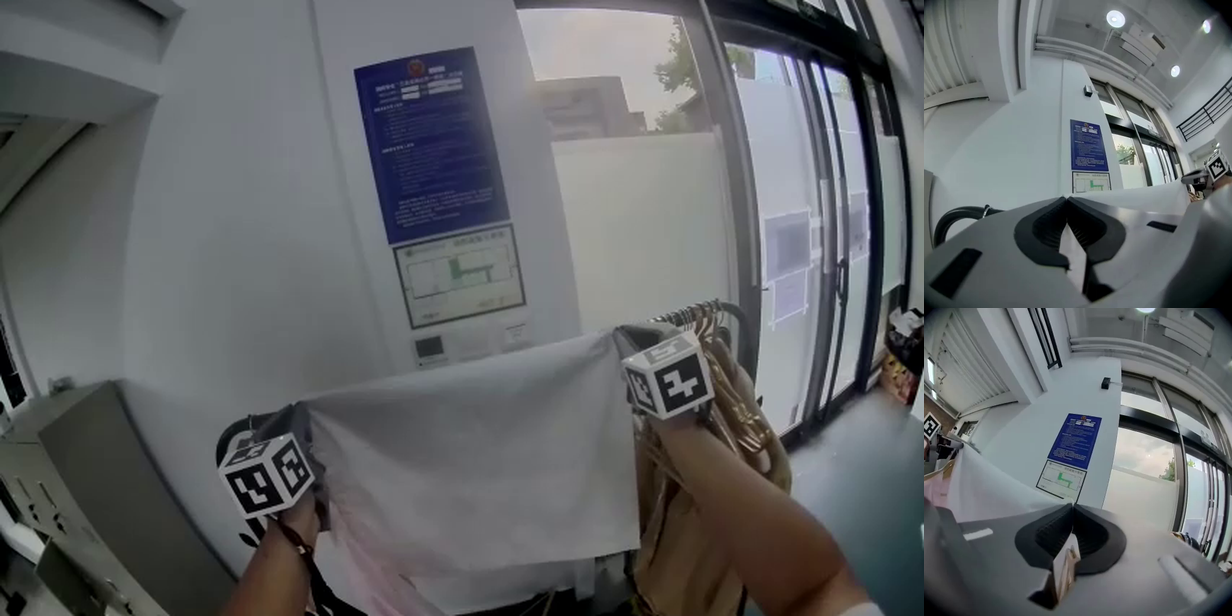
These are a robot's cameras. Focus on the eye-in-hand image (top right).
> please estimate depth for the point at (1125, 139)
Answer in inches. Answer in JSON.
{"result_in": 62.2}
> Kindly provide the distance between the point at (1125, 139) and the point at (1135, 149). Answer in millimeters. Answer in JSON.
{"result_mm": 248}
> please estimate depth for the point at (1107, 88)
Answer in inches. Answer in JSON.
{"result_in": 91.3}
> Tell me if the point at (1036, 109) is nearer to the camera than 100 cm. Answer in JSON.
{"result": true}
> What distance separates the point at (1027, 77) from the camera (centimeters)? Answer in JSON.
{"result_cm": 72.1}
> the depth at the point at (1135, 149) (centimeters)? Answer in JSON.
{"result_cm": 155.0}
